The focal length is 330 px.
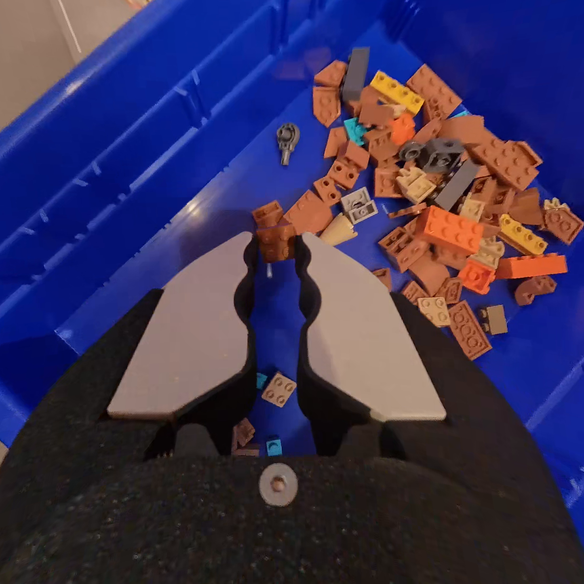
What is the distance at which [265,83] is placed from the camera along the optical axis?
0.142 meters

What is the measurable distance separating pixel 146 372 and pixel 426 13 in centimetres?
21.7

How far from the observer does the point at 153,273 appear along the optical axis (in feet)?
0.589

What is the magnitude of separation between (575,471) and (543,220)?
0.436ft

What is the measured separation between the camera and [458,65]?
0.174m

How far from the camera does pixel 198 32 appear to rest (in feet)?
0.303

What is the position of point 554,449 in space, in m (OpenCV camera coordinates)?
(0.104, 0.061, 0.142)

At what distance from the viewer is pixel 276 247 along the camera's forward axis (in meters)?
0.140

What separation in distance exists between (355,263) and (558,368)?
4.92 inches

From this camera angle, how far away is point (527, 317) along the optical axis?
0.195 metres

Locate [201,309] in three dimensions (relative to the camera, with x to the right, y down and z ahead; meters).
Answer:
(-0.025, 0.004, 0.087)

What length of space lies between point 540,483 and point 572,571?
0.011 m

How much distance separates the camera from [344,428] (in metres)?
0.074

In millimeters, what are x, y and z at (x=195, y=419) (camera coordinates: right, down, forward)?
(-20, 25, 67)

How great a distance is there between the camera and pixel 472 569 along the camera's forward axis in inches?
1.85

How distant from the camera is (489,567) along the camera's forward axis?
47 millimetres

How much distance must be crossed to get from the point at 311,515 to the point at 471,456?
31 millimetres
